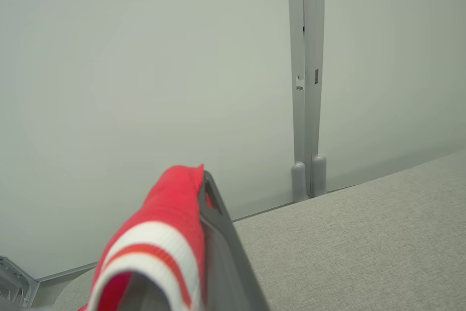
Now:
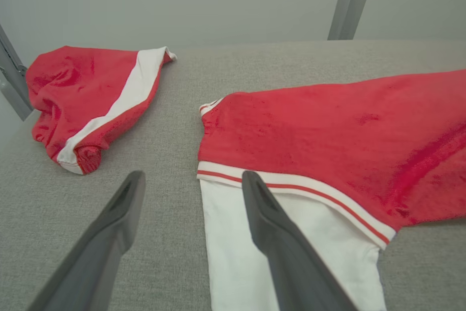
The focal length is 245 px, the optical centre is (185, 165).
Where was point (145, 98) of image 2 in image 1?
out of view
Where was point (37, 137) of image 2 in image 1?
out of view
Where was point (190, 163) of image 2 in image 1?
out of view
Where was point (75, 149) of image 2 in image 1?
out of view
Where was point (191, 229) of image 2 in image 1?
out of view
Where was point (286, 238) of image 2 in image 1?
on the gripper
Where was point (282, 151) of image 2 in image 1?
out of view
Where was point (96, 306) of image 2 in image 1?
on the gripper
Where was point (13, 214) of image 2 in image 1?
out of view
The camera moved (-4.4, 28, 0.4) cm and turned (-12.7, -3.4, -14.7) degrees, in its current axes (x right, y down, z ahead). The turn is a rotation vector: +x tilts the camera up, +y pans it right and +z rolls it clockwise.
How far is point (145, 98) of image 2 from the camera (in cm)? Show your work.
Same point in image 1: out of view, so can't triangulate
Depth ≈ 29.6 cm
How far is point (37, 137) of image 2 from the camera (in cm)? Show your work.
Same point in image 1: out of view, so can't triangulate
Depth ≈ 28.2 cm
